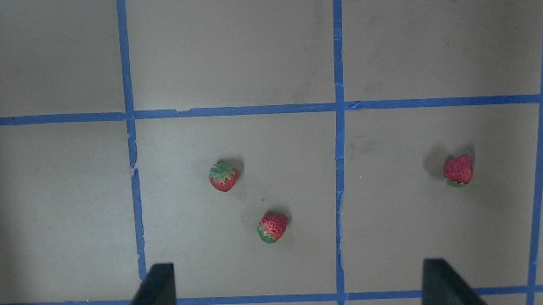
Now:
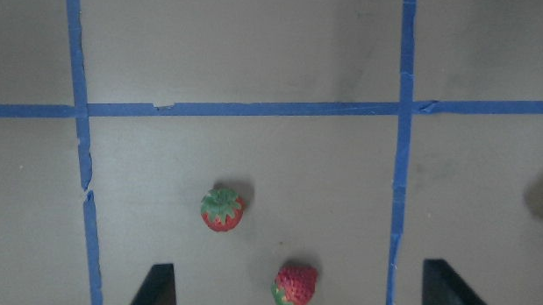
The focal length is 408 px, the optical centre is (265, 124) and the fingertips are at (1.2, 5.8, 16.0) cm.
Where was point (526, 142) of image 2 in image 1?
[421, 126]
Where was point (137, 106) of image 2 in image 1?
[166, 111]
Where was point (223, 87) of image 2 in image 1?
[221, 97]
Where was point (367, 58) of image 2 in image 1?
[313, 75]
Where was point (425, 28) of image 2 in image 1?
[349, 55]
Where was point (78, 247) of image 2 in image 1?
[128, 207]
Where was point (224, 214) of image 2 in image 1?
[224, 177]
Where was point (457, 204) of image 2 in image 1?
[379, 169]
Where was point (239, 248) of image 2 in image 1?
[235, 203]
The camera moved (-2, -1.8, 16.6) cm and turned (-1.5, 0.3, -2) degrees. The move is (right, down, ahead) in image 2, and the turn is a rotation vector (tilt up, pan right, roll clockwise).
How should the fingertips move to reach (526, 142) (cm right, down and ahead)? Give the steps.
In image 1: (421, 126)
Lens distortion: small
Corrected for the turn = (421, 126) rotated by (1.5, -0.3, 2) degrees = (419, 121)
Disparity in x = 419 - 526 = -107 px
Pixels from centre = 419 - 265 = 154 px
Depth = (focal length · move right - pixels from centre · move ahead) / disparity = (408 · (-2) - 154 · 16.6) / (-107) = (-816 - 2556.4) / (-107) = -3372.4 / (-107) = 31.5 cm
Right of the camera ≈ 20.3 cm
Down from the camera ≈ 1.4 cm
Offset = (right, down, depth) - fingertips = (20.3, 1.4, 31.5) - (1.2, 5.8, 16.0) = (19.1, -4.4, 15.5) cm
If I closed now, would that point be between the fingertips? no
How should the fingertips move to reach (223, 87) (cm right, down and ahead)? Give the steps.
In image 1: (221, 97)
Lens distortion: small
Corrected for the turn = (221, 97) rotated by (1.5, -0.3, 2) degrees = (220, 85)
Disparity in x = 220 - 223 = -3 px, too small to triangulate
Depth ≈ 30.3 cm
Right of the camera = (x - centre x) · depth / focal length = (223 - 265) · 30.3 / 408 = -3.1 cm
Down from the camera = (y - centre y) · depth / focal length = (87 - 124) · 30.3 / 408 = -2.7 cm
Offset = (right, down, depth) - fingertips = (-3.1, -2.7, 30.3) - (1.2, 5.8, 16.0) = (-4.3, -8.5, 14.3) cm
If I closed now, would that point be between the fingertips? no
